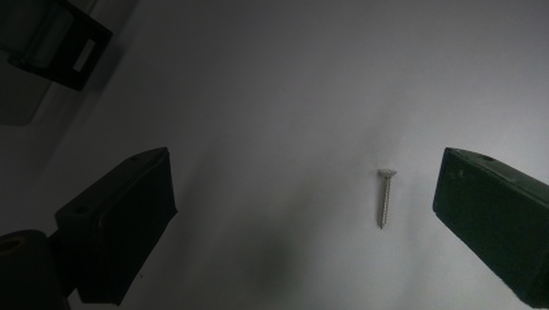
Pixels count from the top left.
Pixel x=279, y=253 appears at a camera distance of 5 inches.
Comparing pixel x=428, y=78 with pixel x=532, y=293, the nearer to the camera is pixel x=532, y=293.
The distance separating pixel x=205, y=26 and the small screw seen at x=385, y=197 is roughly 4 inches.
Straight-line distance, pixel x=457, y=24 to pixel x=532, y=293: 4 inches.
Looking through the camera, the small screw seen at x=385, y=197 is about 5 inches away.
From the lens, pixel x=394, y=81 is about 5 inches away.
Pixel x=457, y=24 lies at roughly 5 inches from the camera.
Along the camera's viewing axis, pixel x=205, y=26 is 5 inches out.
